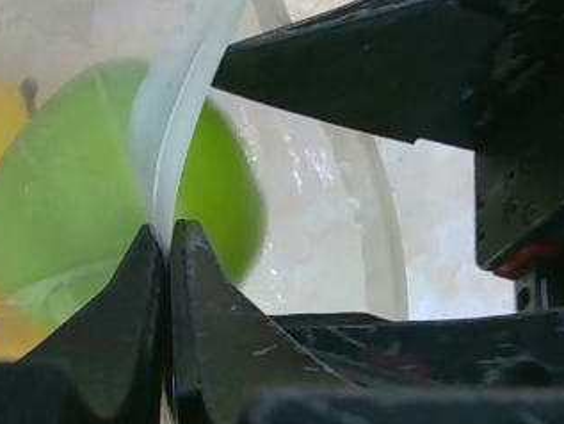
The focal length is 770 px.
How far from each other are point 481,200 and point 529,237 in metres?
0.03

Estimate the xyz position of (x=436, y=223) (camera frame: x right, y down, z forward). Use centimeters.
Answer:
(8.6, 0.5, 45.5)

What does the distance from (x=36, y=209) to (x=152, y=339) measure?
0.09 m

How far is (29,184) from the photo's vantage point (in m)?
0.17

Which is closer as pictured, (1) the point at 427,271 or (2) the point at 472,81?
(2) the point at 472,81

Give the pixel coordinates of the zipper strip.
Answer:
[207, 50]

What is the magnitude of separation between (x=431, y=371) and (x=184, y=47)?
0.258 feet

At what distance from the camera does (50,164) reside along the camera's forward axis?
0.17m

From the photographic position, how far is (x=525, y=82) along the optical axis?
0.656ft

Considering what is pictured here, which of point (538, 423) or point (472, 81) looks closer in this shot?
point (538, 423)

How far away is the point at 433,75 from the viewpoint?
19.9 centimetres

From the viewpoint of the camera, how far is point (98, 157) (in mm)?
160

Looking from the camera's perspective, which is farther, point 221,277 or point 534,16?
point 534,16

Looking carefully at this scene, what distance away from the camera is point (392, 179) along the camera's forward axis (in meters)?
0.44

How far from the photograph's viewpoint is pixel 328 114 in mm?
216

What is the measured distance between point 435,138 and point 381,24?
4.7cm

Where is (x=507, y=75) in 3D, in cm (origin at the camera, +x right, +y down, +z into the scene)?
(5.5, -3.4, 19.8)

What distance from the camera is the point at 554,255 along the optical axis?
0.625ft
